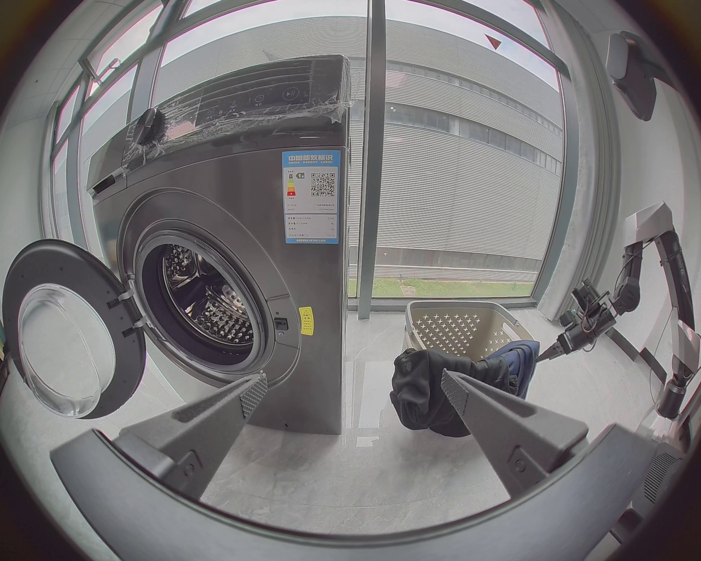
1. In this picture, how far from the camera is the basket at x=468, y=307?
Roughly 595 millimeters.
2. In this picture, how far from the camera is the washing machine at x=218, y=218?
Roughly 218 millimeters.
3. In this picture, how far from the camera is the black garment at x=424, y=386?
Roughly 355 millimeters.
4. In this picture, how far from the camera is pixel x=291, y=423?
Roughly 452 millimeters.
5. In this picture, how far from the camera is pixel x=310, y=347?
Roughly 307 millimeters.
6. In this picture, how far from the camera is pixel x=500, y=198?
Roughly 918 millimeters.
